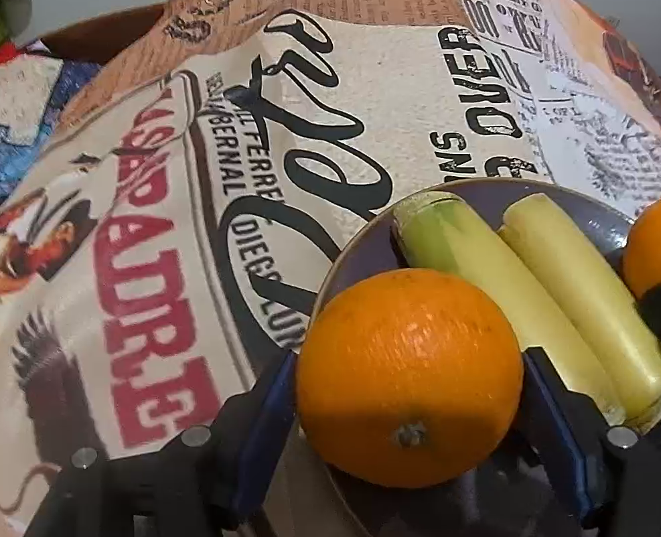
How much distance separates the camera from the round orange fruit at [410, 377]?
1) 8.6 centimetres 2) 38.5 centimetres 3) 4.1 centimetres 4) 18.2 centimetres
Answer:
1
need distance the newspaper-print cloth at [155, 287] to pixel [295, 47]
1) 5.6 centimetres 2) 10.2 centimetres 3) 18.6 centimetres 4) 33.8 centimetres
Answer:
3
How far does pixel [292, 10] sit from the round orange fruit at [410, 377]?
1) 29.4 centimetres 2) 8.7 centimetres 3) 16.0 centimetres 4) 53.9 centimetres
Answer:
1
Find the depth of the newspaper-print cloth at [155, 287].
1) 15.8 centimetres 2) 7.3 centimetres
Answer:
1
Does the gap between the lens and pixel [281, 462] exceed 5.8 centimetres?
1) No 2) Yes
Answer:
2
